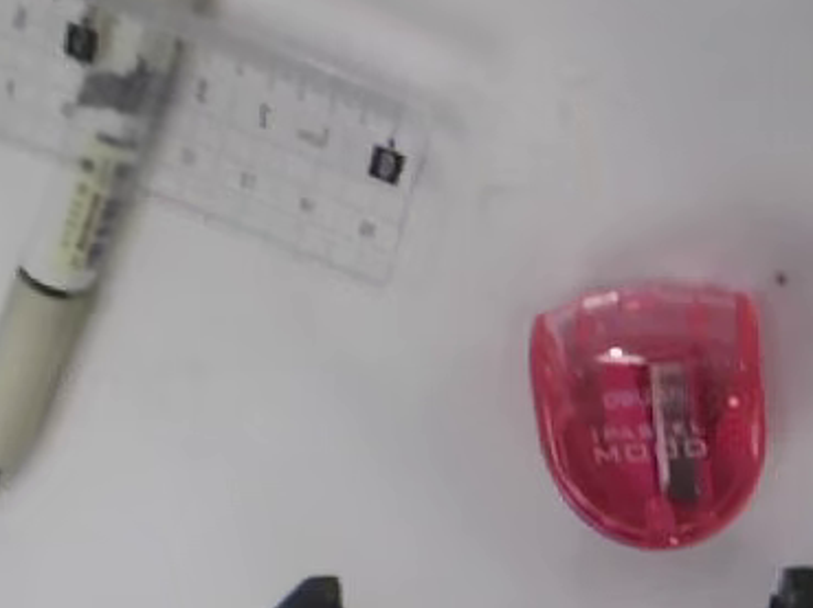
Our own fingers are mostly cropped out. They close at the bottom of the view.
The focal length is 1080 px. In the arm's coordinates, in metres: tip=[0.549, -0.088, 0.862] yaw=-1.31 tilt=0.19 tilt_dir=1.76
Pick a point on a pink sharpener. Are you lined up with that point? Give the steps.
Pink sharpener: at (651, 413)
Spot straight below the gripper: (610, 405)
Offset right in the picture: about 0.006 m
Offset up in the picture: about -0.001 m
Picture right, in the arm's axes = (cos(yaw), sin(yaw)) = (cos(-1.31), sin(-1.31)) = (0.258, -0.966)
Picture up, in the arm's axes = (-sin(yaw), cos(yaw)) = (0.966, 0.258)
Move = offset right * picture right + offset up * picture up = 0.006 * (0.258, -0.966) + (-0.001) * (0.966, 0.258) = (0.001, -0.006) m
New position = tip + move = (0.549, -0.088) + (0.001, -0.006) = (0.550, -0.094) m
Length of the move = sqrt(0.001^2 + (-0.006)^2) = 0.006 m
Lined up (within 0.02 m)? 0.006 < 0.02, so yes
